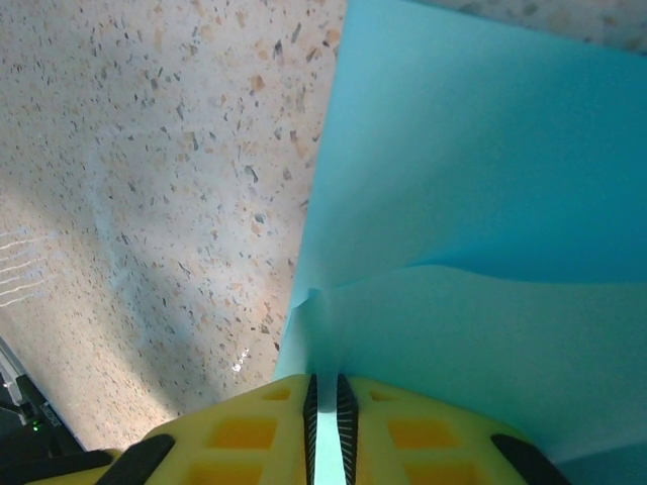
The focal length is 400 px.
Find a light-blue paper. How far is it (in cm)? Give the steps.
Pixel: (472, 270)
Edges: (465, 406), (538, 33)
Size in the image = sqrt((538 - 465)^2 + (406 - 33)^2) = 380 px
Actual size: about 5.8 cm
Distance = focal length * actual size / size in the image = 400 * 5.8 / 380 = 6.1 cm
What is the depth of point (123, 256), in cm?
15.5
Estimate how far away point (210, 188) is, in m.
0.103
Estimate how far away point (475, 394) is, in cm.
6.7
